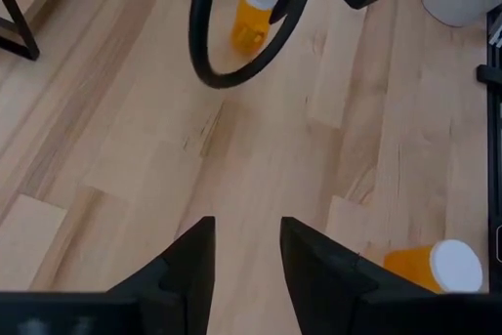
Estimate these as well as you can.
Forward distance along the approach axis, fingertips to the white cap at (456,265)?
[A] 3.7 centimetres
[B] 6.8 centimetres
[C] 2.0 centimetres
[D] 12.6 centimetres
D
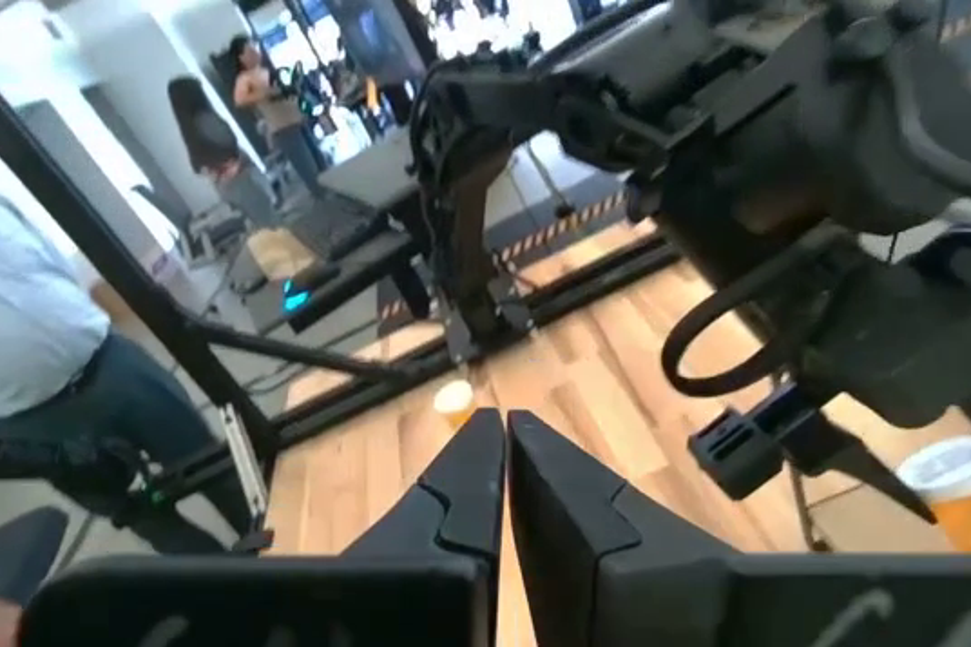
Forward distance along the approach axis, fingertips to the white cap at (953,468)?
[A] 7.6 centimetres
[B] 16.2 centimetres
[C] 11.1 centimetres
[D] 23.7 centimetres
B
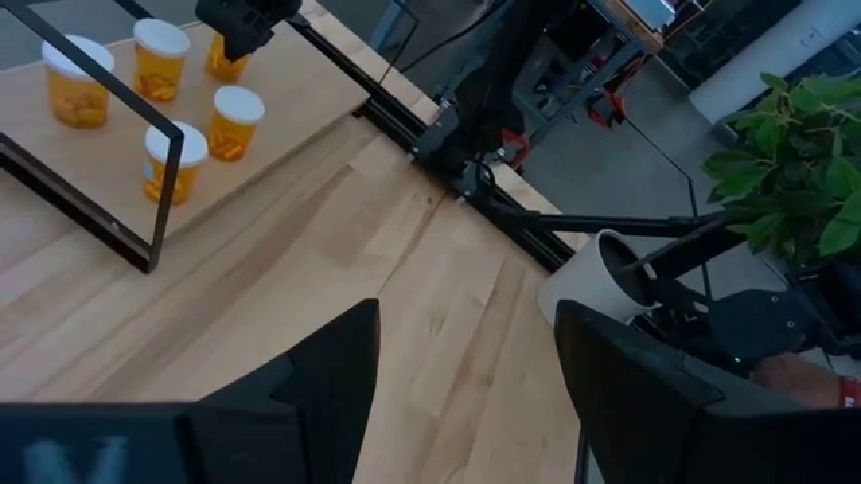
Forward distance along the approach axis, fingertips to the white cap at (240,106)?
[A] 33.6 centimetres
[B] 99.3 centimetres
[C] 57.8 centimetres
A
